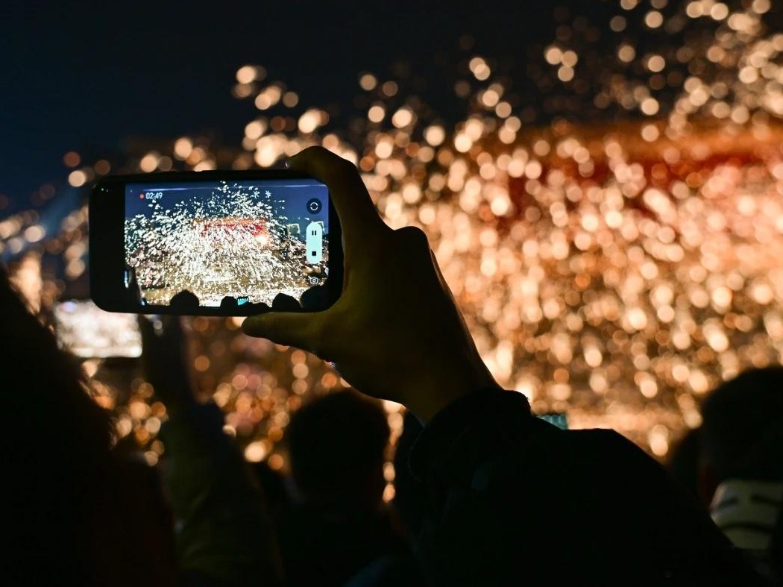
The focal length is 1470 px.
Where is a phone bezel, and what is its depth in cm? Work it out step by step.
Pixel: (115, 242)
Opposite edges: (90, 242), (342, 242)
Size in pixels = 342 - 90 = 252 px
True size ≈ 14.8 cm
Depth = focal length × true size / size in pixels = 1470 × 14.8 / 252 = 86.3 cm
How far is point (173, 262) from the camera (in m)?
0.862
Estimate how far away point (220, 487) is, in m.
0.946
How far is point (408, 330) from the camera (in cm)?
69.5
